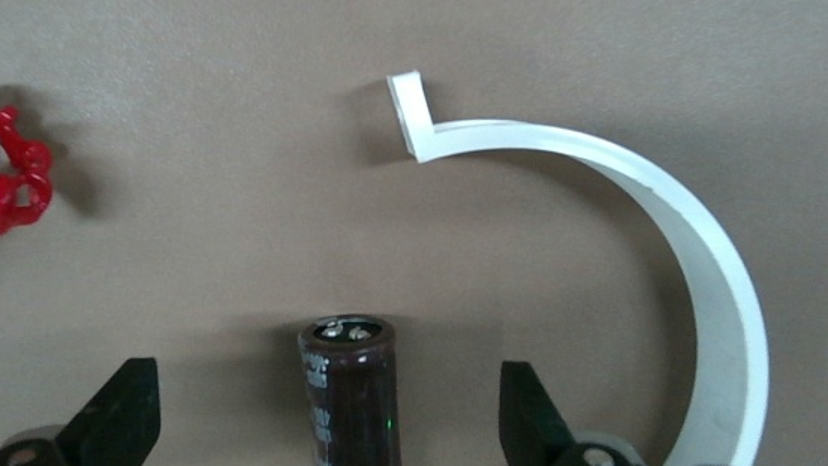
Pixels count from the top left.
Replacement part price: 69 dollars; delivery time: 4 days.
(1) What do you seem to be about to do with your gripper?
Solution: I seem to be about to grasp the dark brown cylinder that sits between my gripper's fingers.
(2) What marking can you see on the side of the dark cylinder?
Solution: There is pale lettering printed on its side.
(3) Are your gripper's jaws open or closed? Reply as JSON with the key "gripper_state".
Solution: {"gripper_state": "open"}
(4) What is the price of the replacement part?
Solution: The replacement part costs 69 dollars.
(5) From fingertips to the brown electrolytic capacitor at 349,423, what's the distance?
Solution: 0.012m
